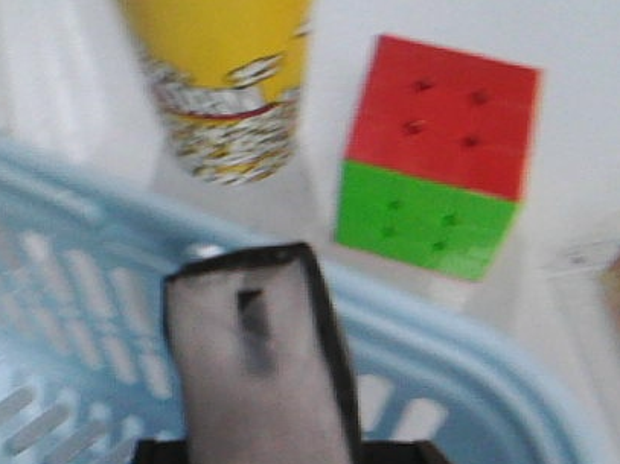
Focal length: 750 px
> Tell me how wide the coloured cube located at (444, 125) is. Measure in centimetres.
8.5 centimetres
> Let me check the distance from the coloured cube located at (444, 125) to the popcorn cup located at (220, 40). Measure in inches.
4.7 inches
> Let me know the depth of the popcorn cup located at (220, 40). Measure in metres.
0.334 metres
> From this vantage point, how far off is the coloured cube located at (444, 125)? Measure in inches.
14.8 inches
